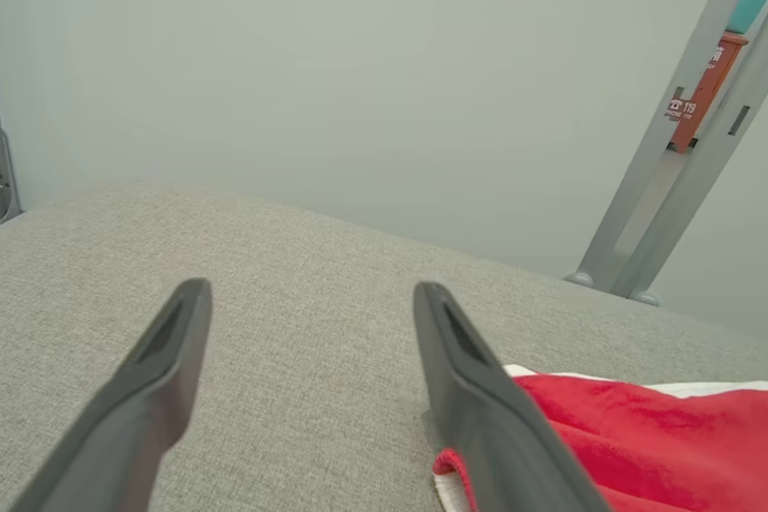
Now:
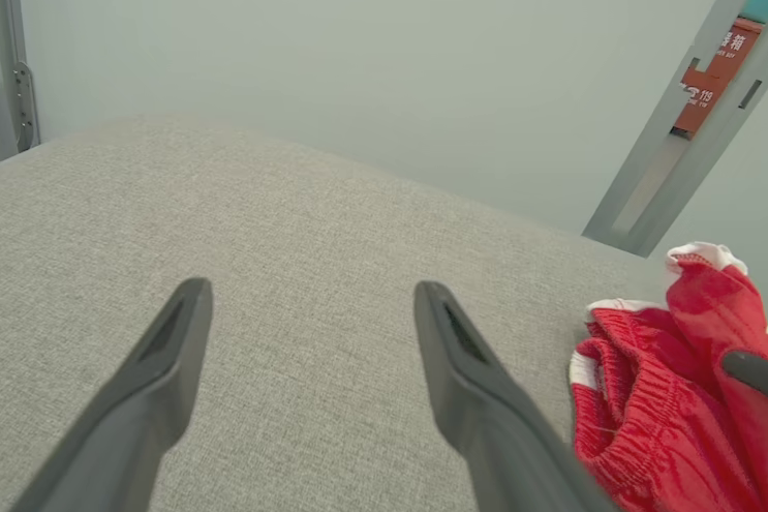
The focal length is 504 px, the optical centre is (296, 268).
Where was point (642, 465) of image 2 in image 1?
out of view
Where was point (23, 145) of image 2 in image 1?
[1, 211]
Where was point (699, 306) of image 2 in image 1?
moved
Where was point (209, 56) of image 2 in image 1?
[184, 107]
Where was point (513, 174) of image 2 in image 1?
[504, 206]
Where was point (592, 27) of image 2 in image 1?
[573, 53]
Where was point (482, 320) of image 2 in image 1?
hidden
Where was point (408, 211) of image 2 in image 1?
[395, 272]
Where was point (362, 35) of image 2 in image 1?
[337, 77]
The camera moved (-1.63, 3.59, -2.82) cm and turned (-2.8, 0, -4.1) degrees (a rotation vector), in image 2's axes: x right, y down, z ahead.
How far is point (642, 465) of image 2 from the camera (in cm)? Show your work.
In image 1: out of view, so can't triangulate
Depth ≈ 20.4 cm
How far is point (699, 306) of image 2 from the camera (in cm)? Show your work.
In image 1: it moved, so can't triangulate
Depth ≈ 24.0 cm
